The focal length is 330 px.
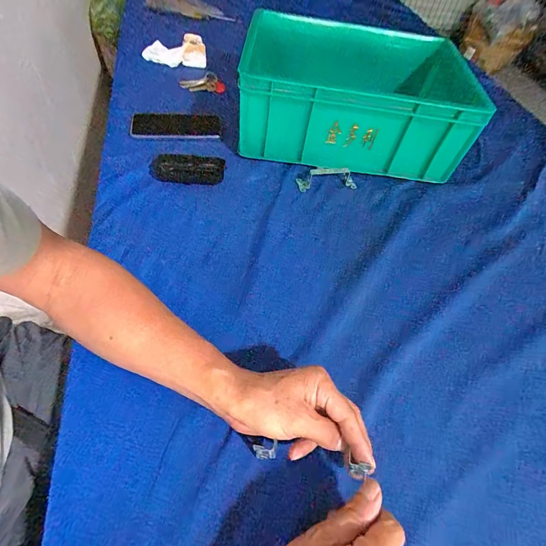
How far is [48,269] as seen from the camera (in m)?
0.331

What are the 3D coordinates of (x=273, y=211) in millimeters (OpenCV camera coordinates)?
(0, -111, 602)

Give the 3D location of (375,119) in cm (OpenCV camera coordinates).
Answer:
(16.5, -24.7, 53.6)

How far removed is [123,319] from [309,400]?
19.7 centimetres

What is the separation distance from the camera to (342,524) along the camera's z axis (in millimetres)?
253

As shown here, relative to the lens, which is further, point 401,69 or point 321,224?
point 401,69

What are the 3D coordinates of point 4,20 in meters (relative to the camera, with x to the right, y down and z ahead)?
(-0.783, -0.736, 0.968)

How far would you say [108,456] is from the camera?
0.329m

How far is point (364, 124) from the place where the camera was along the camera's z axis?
0.545 m

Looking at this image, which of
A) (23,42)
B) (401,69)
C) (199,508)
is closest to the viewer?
(199,508)

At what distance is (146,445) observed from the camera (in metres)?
0.339

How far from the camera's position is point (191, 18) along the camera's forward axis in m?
0.930

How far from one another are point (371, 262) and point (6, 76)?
3.864 feet

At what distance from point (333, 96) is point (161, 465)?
53.1 cm

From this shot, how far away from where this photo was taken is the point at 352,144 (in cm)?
58.5

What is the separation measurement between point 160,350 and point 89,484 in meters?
0.140

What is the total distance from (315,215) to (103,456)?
458 millimetres

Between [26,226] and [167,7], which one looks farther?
[167,7]

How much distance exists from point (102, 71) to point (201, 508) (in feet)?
5.502

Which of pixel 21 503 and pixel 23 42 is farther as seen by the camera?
pixel 23 42

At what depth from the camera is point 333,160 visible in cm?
61.9

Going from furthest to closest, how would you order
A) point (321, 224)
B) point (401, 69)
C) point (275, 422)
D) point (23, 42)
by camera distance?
1. point (23, 42)
2. point (401, 69)
3. point (321, 224)
4. point (275, 422)

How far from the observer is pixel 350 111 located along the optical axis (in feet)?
1.727
